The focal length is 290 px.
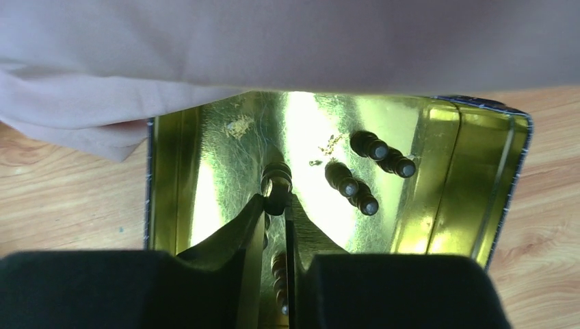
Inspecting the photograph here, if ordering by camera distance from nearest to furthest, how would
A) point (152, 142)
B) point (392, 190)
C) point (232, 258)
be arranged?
point (232, 258) < point (152, 142) < point (392, 190)

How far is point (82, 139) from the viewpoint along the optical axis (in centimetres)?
15.1

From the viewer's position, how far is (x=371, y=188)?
0.626ft

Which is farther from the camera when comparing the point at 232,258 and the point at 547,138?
the point at 547,138

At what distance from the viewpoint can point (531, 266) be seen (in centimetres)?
21.6

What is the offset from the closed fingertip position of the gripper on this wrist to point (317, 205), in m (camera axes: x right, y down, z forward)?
(0.025, 0.008, 0.042)

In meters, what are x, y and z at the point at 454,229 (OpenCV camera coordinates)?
(0.102, 0.041, 0.177)

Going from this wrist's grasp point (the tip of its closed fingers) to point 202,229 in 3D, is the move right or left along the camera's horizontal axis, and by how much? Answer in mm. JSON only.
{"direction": "left", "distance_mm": 48}

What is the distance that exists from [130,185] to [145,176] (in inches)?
0.44

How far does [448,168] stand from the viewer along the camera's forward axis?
0.189 metres

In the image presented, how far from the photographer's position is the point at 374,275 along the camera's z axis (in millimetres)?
32

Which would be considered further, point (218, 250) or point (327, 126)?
point (327, 126)

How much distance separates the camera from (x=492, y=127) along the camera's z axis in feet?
0.499

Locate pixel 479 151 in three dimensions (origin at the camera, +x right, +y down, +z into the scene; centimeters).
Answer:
(10.7, -0.6, 16.2)

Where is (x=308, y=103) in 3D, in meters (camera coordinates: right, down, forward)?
(0.012, -0.035, 0.175)

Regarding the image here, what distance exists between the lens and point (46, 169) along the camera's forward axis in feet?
0.577

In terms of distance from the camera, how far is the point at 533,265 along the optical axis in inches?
8.52

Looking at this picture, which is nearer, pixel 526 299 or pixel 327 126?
pixel 327 126

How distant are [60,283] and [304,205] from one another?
0.536ft

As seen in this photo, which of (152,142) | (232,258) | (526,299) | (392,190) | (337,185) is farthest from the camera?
(526,299)

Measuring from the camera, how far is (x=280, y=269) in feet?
0.626

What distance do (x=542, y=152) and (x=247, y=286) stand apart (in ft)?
0.721

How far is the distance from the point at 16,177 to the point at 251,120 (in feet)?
0.478

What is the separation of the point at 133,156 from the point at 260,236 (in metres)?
0.108

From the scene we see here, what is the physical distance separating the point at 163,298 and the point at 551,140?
0.251 m

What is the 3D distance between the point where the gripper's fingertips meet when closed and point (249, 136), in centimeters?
4.8

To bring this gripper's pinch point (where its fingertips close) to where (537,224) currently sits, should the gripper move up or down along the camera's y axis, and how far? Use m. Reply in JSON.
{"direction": "down", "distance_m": 0.025}
